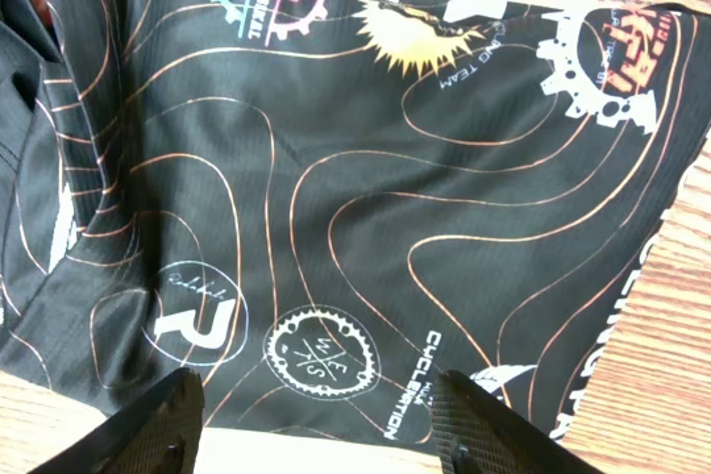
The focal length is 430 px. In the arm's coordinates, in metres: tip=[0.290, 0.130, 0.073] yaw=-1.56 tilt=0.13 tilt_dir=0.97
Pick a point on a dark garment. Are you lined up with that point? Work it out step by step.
Dark garment: pixel (312, 198)
Spot straight below the gripper: (335, 272)
Offset right in the picture ≈ -0.009 m
Offset up in the picture ≈ 0.026 m
Picture right, in the arm's axes = (cos(yaw), sin(yaw)) = (cos(-1.56), sin(-1.56)) = (0.011, -1.000)
Picture up, in the arm's axes = (-sin(yaw), cos(yaw)) = (1.000, 0.011)
Move = offset right × picture right + offset up × picture up = -0.009 × (0.011, -1.000) + 0.026 × (1.000, 0.011) = (0.026, 0.009) m
Goal = tip + move = (0.290, 0.130) + (0.026, 0.009) = (0.316, 0.139) m
Distance to move = √(0.026² + 0.009²) = 0.028 m
Lined up (within 0.02 m)? 0.028 ≥ 0.02, so no
